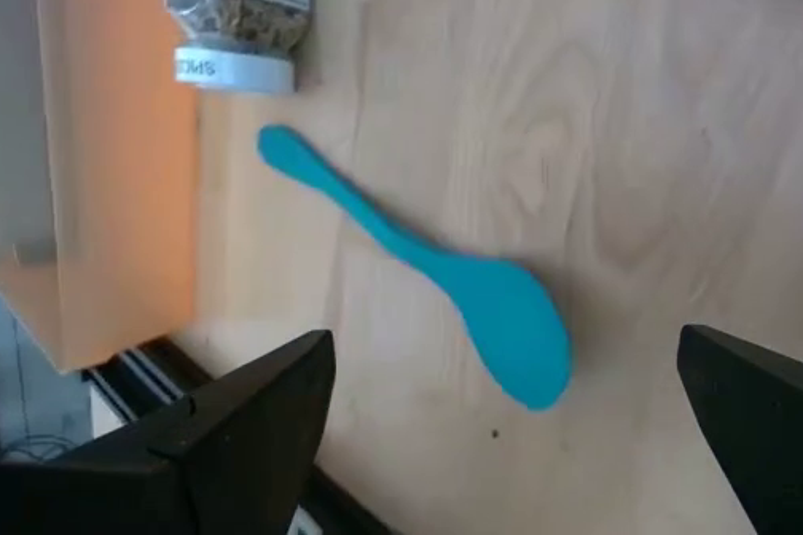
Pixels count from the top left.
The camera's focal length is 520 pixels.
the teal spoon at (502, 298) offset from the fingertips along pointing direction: 57 millimeters.
